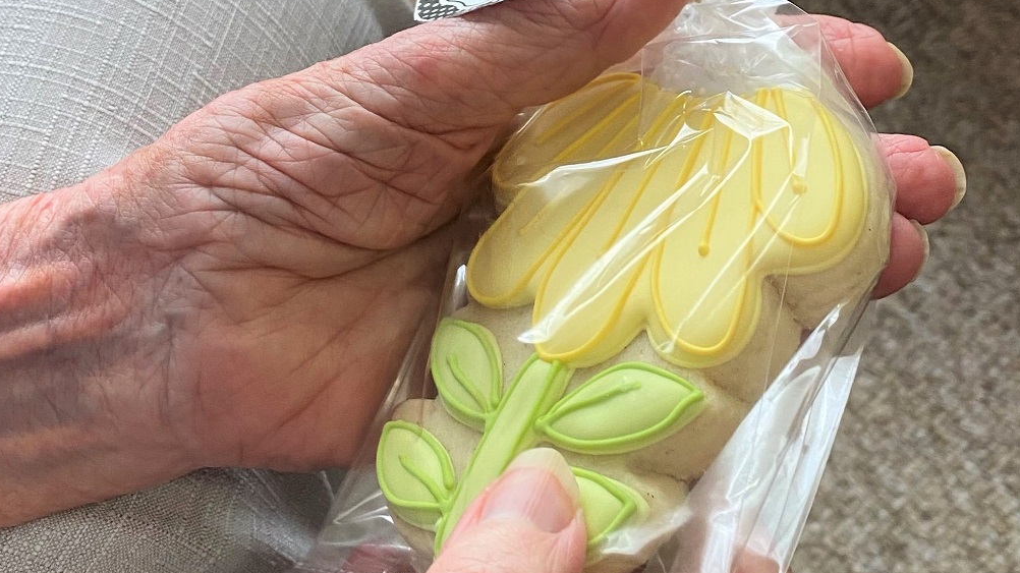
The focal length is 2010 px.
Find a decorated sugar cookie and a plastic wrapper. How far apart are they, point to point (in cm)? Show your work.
Decorated sugar cookie: at (636, 301), depth ≈ 35.4 cm
Plastic wrapper: at (654, 287), depth ≈ 35.3 cm
Difference across the image ≈ 0.4 cm
Depth difference = 35.4 - 35.3 = 0.1 cm
Distance = √(difference across the image² + depth difference²) = √(0.4² + 0.1²) = 0.4 cm
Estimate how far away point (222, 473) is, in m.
0.385
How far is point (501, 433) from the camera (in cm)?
35.1
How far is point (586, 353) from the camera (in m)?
0.352
